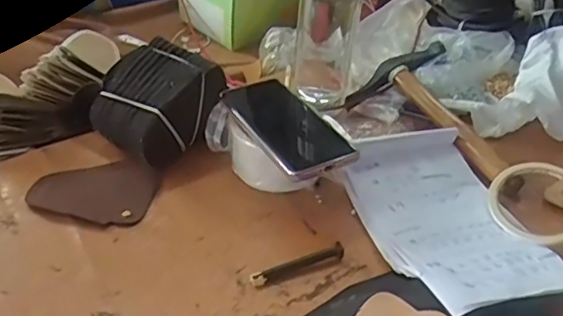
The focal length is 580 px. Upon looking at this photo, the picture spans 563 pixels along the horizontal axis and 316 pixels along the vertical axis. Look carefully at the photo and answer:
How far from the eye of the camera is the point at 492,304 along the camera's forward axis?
44.3 cm

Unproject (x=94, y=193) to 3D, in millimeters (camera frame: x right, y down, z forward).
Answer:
(-191, 36, 597)

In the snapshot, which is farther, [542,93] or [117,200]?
[542,93]

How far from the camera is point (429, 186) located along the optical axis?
0.588 metres

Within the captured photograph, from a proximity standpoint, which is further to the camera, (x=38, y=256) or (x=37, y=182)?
(x=37, y=182)

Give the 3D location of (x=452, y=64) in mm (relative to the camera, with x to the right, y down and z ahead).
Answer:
(207, -113, 707)

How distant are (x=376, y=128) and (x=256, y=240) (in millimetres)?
224

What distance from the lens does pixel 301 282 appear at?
19.72 inches

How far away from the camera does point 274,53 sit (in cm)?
83.3

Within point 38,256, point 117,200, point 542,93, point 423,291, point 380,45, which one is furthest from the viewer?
point 380,45

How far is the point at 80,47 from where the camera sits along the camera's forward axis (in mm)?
802

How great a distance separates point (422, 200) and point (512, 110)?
17.7cm

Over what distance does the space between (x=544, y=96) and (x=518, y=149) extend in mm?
66

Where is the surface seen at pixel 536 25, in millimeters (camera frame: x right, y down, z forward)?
(334, -173, 766)

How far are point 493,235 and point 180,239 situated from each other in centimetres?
28.9

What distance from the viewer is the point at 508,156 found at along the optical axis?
0.673 meters

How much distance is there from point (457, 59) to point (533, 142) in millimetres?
132

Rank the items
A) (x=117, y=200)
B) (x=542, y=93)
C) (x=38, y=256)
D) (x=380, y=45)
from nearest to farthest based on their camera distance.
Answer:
(x=38, y=256) < (x=117, y=200) < (x=542, y=93) < (x=380, y=45)

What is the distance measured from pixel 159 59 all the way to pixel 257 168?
0.170 metres

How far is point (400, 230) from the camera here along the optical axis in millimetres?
543

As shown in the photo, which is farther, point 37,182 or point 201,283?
point 37,182

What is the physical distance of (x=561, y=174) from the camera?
0.568 meters

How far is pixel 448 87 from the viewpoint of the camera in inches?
28.42
